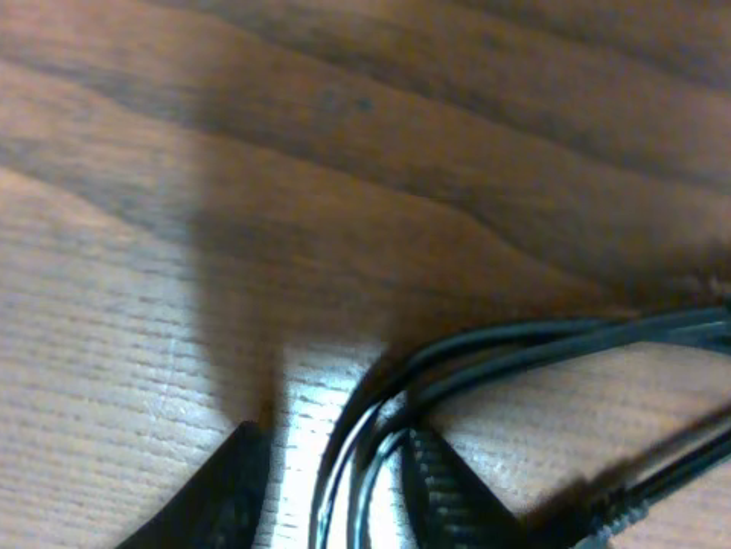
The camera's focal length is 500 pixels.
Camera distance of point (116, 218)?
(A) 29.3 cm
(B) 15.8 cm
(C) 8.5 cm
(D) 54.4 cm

(C)

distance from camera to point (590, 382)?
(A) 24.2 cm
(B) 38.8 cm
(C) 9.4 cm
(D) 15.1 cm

(C)

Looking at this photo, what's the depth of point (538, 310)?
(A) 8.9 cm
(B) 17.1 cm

(A)

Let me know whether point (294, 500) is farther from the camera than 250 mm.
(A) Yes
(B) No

(B)

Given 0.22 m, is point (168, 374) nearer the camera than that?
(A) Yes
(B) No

(A)

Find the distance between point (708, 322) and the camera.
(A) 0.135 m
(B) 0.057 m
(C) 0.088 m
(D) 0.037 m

(C)

